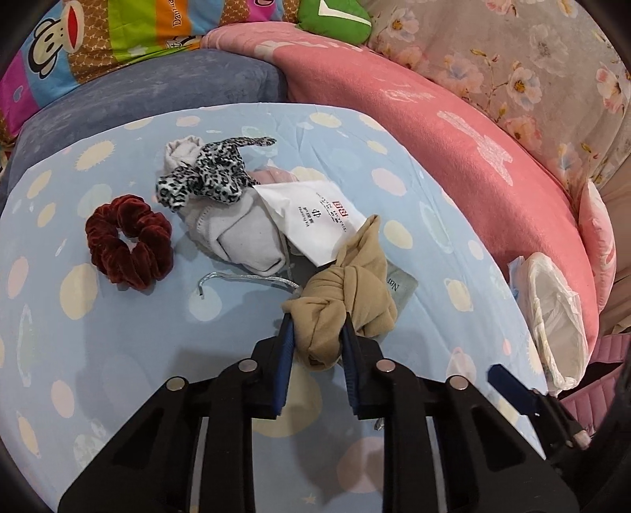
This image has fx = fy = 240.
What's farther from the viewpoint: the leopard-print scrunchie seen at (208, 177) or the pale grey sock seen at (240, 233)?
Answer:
pale grey sock
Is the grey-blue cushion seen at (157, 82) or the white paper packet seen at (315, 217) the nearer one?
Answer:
white paper packet
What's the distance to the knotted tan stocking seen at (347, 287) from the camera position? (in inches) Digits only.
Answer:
5.3
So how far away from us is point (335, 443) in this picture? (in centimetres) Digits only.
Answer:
12.2
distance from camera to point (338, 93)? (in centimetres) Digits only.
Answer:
43.7
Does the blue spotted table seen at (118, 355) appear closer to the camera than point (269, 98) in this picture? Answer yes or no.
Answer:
Yes
